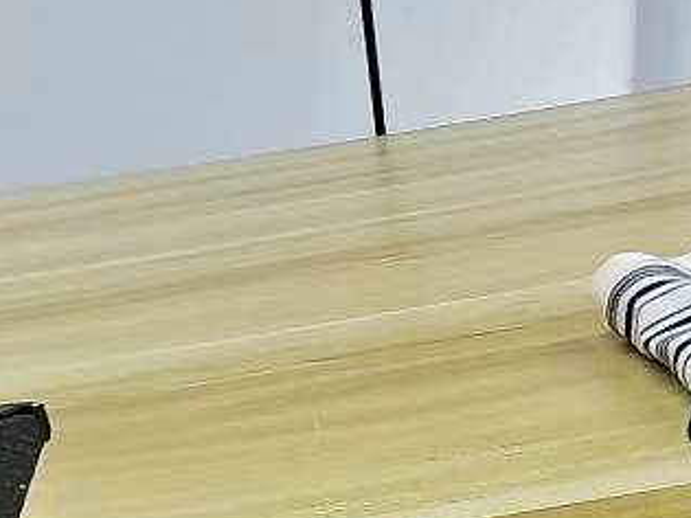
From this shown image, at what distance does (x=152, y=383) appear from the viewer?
28.7 cm

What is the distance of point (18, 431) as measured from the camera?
90mm

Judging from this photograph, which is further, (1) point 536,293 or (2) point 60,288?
(2) point 60,288

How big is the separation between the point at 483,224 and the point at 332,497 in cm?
29.4

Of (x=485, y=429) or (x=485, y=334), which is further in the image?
(x=485, y=334)

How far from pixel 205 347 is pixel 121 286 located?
6.05 inches

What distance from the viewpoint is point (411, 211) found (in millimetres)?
525

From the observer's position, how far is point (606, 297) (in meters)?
0.27

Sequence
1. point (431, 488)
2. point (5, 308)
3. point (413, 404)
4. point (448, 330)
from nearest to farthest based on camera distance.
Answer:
point (431, 488)
point (413, 404)
point (448, 330)
point (5, 308)

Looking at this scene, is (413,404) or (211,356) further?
(211,356)

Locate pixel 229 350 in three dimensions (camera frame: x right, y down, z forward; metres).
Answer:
(-0.054, 0.042, 0.310)

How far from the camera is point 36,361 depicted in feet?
1.11

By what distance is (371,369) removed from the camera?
0.27 metres

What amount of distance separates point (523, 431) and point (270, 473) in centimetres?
8.1

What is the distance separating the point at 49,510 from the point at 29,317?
0.761ft

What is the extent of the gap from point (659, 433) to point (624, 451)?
14 mm

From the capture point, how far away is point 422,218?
497 millimetres

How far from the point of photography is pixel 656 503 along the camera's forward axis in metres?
0.16

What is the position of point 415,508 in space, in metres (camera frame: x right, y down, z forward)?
(0.019, 0.068, 0.174)

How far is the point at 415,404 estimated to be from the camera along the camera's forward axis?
0.23 meters

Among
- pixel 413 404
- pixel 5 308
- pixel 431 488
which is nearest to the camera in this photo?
pixel 431 488

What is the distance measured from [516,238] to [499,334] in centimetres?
14.5

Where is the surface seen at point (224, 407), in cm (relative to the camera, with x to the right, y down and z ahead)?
(-4.7, 5.7, 25.4)
